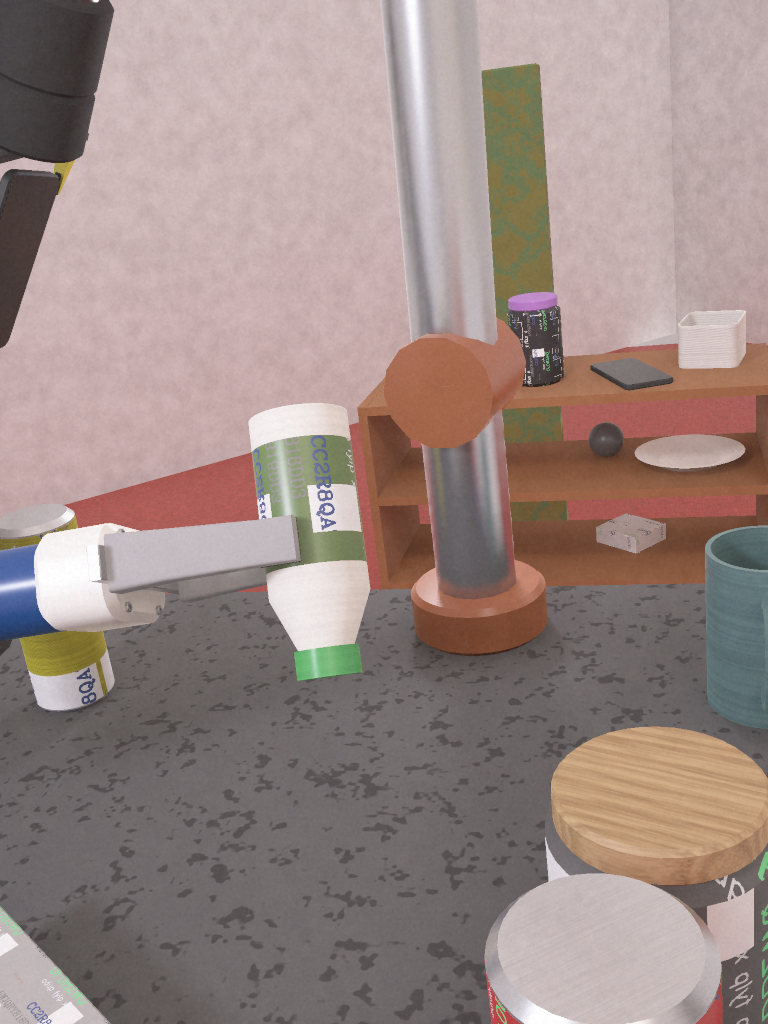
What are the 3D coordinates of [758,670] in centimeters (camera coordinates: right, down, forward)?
(20.8, 8.8, 58.6)

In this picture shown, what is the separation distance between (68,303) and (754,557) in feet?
10.708

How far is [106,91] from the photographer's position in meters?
3.442

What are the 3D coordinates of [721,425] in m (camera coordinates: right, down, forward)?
(1.163, -0.298, 3.641)

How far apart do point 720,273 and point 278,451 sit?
15.207ft

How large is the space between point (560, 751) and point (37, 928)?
0.952ft

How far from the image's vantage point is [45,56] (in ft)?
2.231

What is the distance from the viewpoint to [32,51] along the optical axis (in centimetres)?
67.8

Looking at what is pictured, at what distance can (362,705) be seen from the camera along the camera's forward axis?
67.4 centimetres

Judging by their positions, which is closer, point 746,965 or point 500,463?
point 746,965

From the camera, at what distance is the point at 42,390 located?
3565mm

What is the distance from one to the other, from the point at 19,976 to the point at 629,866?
0.836 feet

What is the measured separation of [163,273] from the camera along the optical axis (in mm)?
3684

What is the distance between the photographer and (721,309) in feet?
15.662

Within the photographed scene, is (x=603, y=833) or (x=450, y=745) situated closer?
(x=603, y=833)

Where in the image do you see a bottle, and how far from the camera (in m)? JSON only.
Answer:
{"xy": [328, 532], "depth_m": 0.472}

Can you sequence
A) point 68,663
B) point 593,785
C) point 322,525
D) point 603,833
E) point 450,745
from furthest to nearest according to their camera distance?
point 68,663, point 450,745, point 322,525, point 593,785, point 603,833

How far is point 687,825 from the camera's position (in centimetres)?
35.9
